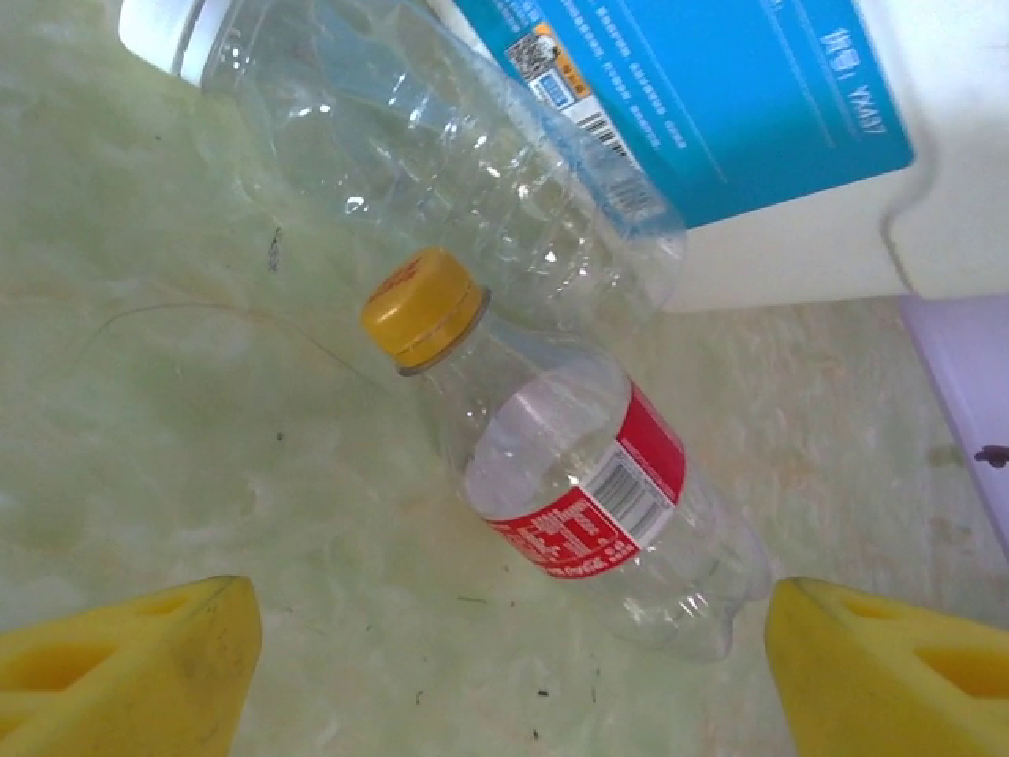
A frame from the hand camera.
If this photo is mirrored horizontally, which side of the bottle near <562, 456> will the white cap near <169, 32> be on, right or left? Right.
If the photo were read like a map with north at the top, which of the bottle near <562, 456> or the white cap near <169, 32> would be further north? The white cap.
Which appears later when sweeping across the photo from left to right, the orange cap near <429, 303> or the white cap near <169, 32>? The orange cap.
